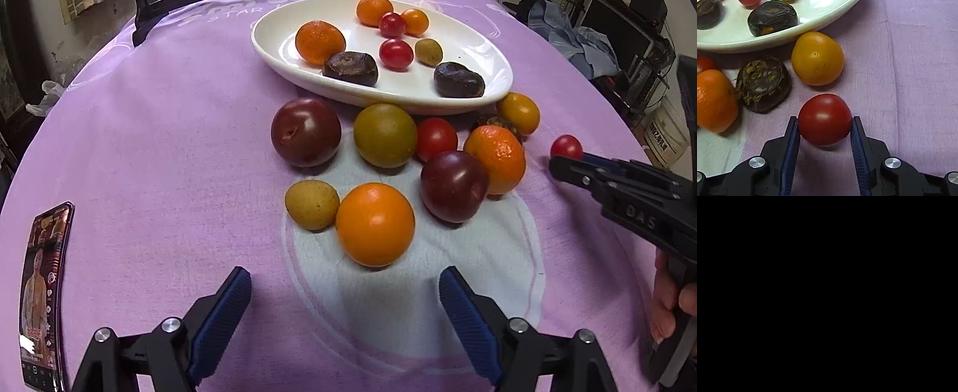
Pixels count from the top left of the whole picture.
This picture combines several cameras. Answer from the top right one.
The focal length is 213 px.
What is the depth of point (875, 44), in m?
0.18
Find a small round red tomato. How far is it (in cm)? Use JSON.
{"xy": [824, 119], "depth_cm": 10.8}
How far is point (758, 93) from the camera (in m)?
0.14
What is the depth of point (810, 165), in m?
0.12
